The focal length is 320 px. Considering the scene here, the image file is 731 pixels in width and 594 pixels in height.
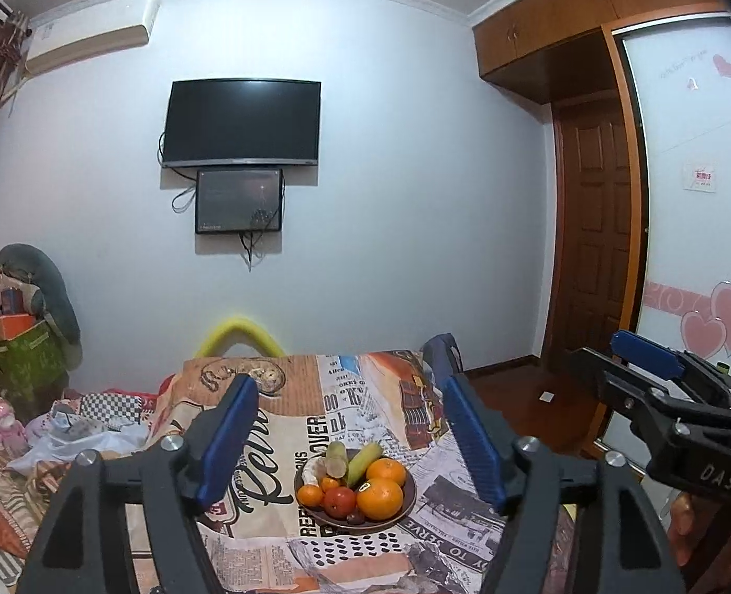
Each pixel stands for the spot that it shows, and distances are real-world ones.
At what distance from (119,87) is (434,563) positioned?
2.029 meters

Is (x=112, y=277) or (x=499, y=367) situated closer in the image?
(x=112, y=277)

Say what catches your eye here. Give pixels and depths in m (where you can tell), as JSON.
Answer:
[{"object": "red tomato", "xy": [339, 501], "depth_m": 0.384}, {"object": "TV", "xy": [241, 121], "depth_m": 1.218}, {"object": "green-yellow banana", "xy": [365, 460], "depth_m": 0.491}, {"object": "wardrobe", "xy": [697, 209]}, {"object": "retro newspaper-print cloth", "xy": [267, 511], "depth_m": 0.387}, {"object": "yellow foam arch", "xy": [243, 327], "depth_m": 1.443}]

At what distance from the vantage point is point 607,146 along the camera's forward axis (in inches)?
58.51

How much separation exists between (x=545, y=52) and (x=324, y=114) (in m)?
1.275

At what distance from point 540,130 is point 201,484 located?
8.707ft

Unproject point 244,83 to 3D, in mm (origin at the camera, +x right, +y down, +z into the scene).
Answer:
(-549, -991, 1177)

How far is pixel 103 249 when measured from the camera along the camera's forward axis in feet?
3.754

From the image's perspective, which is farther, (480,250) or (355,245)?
(480,250)

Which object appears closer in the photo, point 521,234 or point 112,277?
point 112,277

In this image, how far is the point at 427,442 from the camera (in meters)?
0.588

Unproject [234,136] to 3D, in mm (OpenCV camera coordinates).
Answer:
(-578, -714, 1223)

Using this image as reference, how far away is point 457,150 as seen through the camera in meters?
1.705

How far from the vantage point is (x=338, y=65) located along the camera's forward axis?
4.475 feet

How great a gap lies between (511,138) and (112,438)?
2.496 meters

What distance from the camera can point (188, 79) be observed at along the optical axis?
112.0 cm

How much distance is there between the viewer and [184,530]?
4.7 cm

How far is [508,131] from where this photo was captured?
181.8 centimetres
